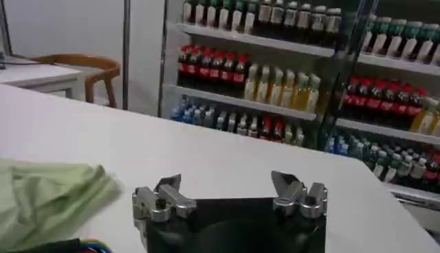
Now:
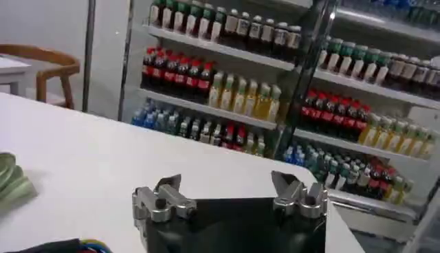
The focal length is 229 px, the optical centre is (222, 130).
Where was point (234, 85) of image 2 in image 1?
[270, 77]
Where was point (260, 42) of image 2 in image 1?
[297, 29]
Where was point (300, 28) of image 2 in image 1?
[339, 10]
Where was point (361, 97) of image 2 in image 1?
[414, 80]
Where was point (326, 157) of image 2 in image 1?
[373, 147]
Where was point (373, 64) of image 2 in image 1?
[429, 42]
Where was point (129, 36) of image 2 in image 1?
[165, 35]
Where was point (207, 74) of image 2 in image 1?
[242, 67]
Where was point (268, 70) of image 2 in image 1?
[306, 58]
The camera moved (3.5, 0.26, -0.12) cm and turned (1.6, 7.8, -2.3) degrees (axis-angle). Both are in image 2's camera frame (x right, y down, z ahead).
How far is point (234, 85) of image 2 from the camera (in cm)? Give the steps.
Match in image 1: (270, 77)
Lens distortion: small
With the camera's turn undone = (270, 77) rotated by (-1.6, -7.8, 2.3) degrees = (240, 86)
Parallax in x = 240 − 234 = 6 px, too small to triangulate
Depth by eye ≈ 137.9 cm
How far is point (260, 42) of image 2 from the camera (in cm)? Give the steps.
Match in image 1: (297, 29)
Lens distortion: small
With the camera's turn undone = (297, 29) rotated by (-1.6, -7.8, 2.3) degrees = (267, 42)
Parallax in x = 267 − 260 = 7 px, too small to triangulate
Depth by eye ≈ 129.7 cm
